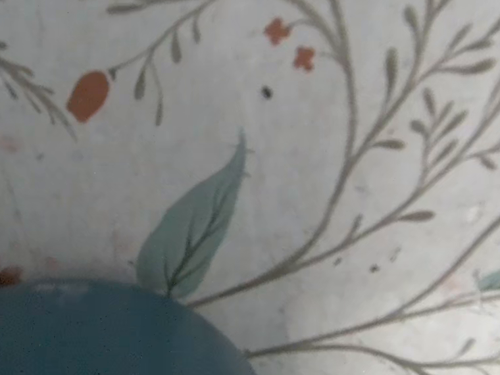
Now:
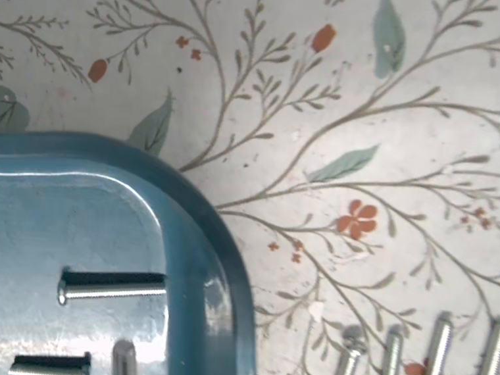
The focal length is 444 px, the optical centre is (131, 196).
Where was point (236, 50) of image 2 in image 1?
[389, 50]
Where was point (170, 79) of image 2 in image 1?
[245, 112]
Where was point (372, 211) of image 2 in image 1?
out of view
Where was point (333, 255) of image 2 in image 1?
out of view
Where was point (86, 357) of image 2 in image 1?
out of view
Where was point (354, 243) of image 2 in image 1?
out of view
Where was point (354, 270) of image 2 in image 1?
out of view
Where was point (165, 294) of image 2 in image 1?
out of view
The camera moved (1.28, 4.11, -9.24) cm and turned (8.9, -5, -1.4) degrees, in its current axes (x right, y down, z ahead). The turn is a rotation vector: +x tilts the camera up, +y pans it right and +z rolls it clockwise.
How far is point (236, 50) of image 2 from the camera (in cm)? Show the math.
In image 1: (389, 50)
Lens distortion: small, but non-square pixels can throw off triangulation
Depth ~ 16.9 cm
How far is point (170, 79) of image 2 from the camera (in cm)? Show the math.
In image 1: (245, 112)
Lens distortion: small, but non-square pixels can throw off triangulation
Depth ~ 17.1 cm
